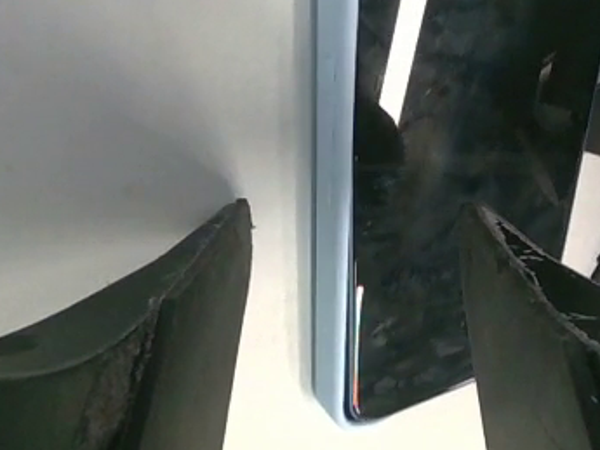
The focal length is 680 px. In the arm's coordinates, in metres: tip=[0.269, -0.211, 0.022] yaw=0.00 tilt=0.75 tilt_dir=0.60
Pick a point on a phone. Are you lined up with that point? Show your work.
Phone: pixel (463, 30)
Where the gripper would land if it went straight down: (345, 211)
Offset right in the picture ≈ 0.029 m
Offset up in the picture ≈ 0.038 m
Picture right, in the arm's axes = (cos(yaw), sin(yaw)) = (cos(0.00), sin(0.00)) = (1.000, 0.000)
Picture up, in the arm's axes = (-sin(yaw), cos(yaw)) = (0.000, 1.000)
Move = offset right × picture right + offset up × picture up = 0.029 × (1.000, 0.000) + 0.038 × (0.000, 1.000) = (0.029, 0.038) m
Target = tip + move = (0.269, -0.211) + (0.029, 0.038) = (0.298, -0.173) m
Length of the move = √(0.029² + 0.038²) = 0.048 m
Lined up (within 0.02 m)? 0.048 ≥ 0.02, so no
